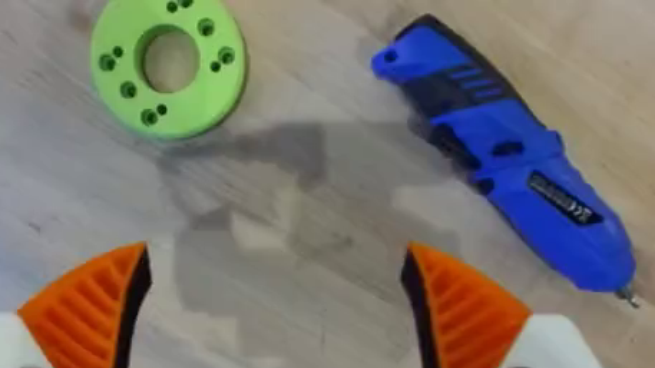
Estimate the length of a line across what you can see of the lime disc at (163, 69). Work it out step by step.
Real span ≈ 9.0 cm
Edges: (92, 69), (245, 69)
Apparent span = 245 - 92 = 153 px
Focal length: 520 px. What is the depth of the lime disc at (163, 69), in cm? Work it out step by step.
Distance from the camera = focal length × real span / apparent span = 520 × 9.0 / 153 = 30.6 cm
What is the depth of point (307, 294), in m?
0.353
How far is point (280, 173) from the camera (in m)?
0.339
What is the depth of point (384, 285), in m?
0.353
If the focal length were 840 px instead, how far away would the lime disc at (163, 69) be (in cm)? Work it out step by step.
Distance from the camera = focal length × real span / apparent span = 840 × 9.0 / 153 = 49.4 cm
